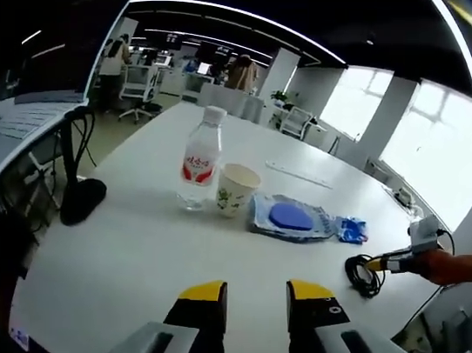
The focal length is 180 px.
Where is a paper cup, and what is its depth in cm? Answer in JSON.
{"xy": [235, 196], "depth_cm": 29.8}
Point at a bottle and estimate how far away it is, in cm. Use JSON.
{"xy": [202, 155], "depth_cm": 24.4}
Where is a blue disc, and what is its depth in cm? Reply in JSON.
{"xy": [285, 216], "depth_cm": 38.1}
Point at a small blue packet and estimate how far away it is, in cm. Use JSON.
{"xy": [351, 229], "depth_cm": 46.8}
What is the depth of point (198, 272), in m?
0.223
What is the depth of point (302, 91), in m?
5.124
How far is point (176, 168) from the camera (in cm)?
38.6
